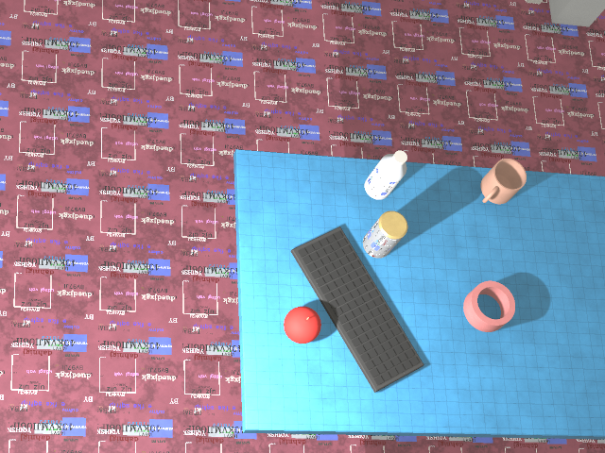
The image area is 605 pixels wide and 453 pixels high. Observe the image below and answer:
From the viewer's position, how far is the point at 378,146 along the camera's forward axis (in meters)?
4.085

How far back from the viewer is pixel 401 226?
291.7 cm

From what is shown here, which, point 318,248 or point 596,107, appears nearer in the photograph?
point 318,248

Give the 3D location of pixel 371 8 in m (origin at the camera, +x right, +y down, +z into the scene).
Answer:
(0.219, -0.691, 4.277)

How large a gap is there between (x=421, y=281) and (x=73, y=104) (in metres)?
1.340

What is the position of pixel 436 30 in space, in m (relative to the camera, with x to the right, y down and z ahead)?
(0.425, -0.624, 4.309)

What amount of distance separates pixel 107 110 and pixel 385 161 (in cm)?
120.2

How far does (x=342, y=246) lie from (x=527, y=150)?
1.412m

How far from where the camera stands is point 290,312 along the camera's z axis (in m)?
2.845

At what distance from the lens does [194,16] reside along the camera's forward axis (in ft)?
13.420

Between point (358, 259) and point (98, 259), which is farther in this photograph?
point (98, 259)

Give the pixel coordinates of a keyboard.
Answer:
(357, 309)

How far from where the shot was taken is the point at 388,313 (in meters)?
2.945

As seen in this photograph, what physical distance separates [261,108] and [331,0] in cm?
46.9

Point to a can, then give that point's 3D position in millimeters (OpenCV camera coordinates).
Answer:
(385, 234), at (177, 17, 2902)

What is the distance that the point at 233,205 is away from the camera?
3.880 metres

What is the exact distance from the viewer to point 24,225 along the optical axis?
369.0 cm

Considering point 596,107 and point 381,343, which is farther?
point 596,107

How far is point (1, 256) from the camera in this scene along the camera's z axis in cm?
363.9
